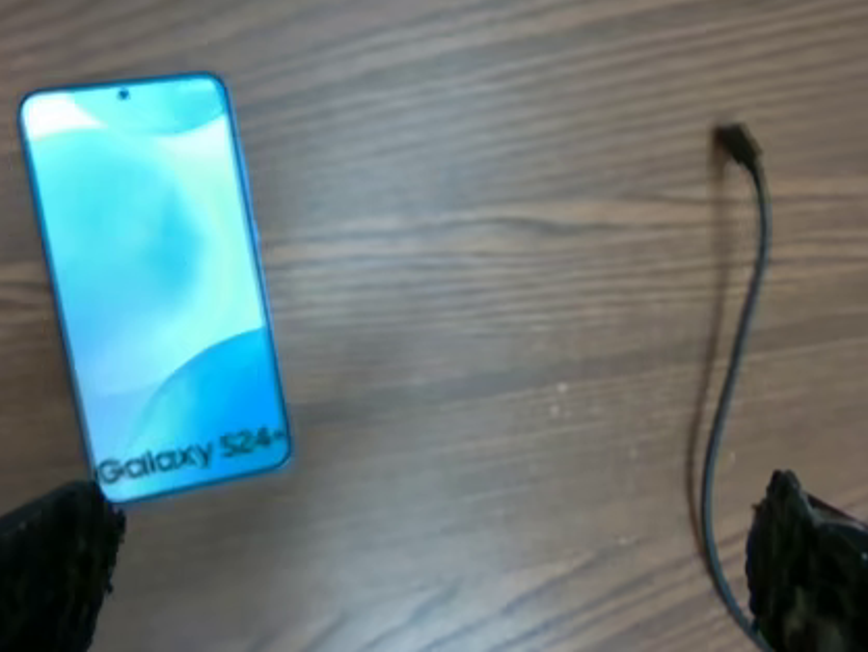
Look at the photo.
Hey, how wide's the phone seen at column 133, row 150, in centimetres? 7.6cm
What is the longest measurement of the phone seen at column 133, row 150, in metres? 0.159m
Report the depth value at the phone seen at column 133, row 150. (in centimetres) 25.7cm
